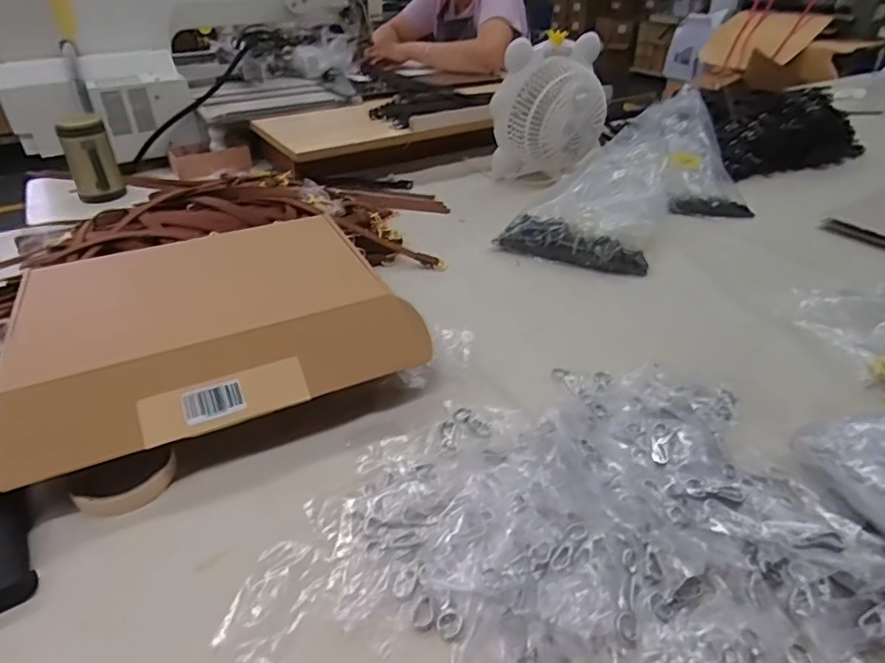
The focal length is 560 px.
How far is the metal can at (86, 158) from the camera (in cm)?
110.9
